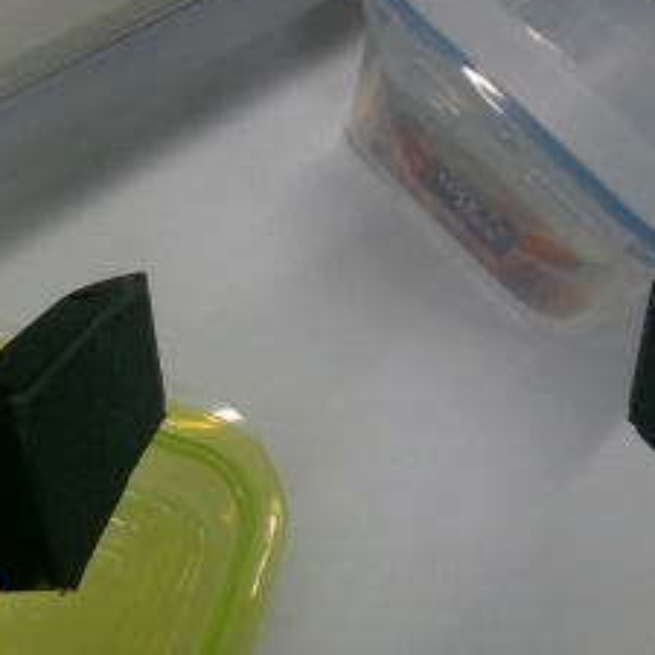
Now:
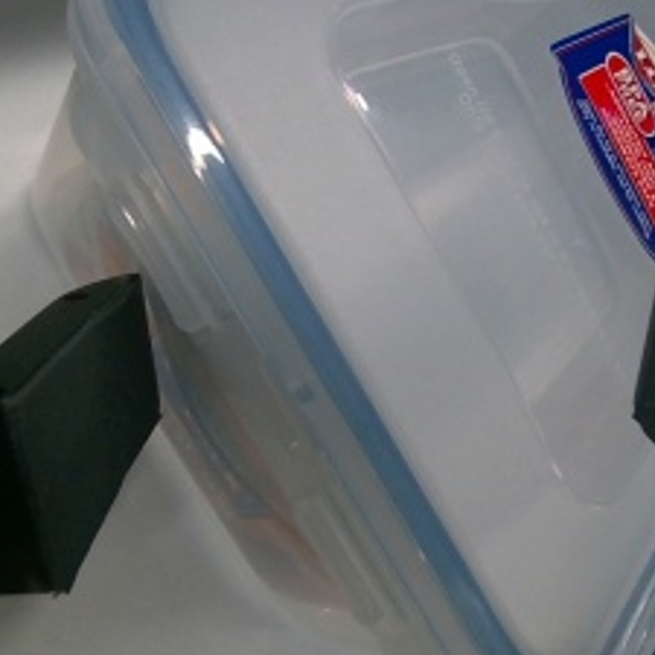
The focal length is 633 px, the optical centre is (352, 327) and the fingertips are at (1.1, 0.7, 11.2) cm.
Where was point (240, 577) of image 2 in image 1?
[512, 312]
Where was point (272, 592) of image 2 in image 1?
[533, 312]
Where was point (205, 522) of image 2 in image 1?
[481, 283]
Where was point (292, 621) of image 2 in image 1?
[551, 333]
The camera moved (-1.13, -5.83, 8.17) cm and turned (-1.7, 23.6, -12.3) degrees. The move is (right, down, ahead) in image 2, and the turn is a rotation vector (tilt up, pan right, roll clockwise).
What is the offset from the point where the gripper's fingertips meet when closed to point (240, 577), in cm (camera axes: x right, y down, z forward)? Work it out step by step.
In image 1: (512, 312)
Lens distortion: small
With the camera's turn undone = (512, 312) rotated by (1.7, -23.6, 12.3) degrees = (251, 299)
Disparity in y = 299 - 577 = -278 px
Pixels from centre = 299 - 327 = -28 px
Depth = (focal length · move down - pixels from centre · move ahead) / disparity = (633 · (-5.83) - (-28) · 8.17) / (-278) = (-3690.39 - (-228.76)) / (-278) = -3461.63 / (-278) = 12.5 cm
Right of the camera = (x - centre x) · depth / focal length = (240 - 352) · 12.5 / 633 = -2.2 cm
Down from the camera = (y - centre y) · depth / focal length = (577 - 327) · 12.5 / 633 = 4.9 cm
Offset = (right, down, depth) - fingertips = (-2.2, 4.9, 12.5) - (1.1, 0.7, 11.2) = (-3.3, 4.2, 1.3) cm
Between the fingers? no
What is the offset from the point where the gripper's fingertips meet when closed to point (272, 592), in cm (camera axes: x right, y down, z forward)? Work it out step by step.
In image 1: (533, 312)
Lens distortion: small
With the camera's turn undone = (533, 312) rotated by (1.7, -23.6, 12.3) degrees = (270, 304)
Disparity in y = 304 - 592 = -288 px
Pixels from centre = 304 - 327 = -23 px
Depth = (focal length · move down - pixels from centre · move ahead) / disparity = (633 · (-5.83) - (-23) · 8.17) / (-288) = (-3690.39 - (-187.91)) / (-288) = -3502.48 / (-288) = 12.2 cm
Right of the camera = (x - centre x) · depth / focal length = (272 - 352) · 12.2 / 633 = -1.5 cm
Down from the camera = (y - centre y) · depth / focal length = (592 - 327) · 12.2 / 633 = 5.1 cm
Offset = (right, down, depth) - fingertips = (-1.5, 5.1, 12.2) - (1.1, 0.7, 11.2) = (-2.6, 4.4, 1.0) cm
Between the fingers? no
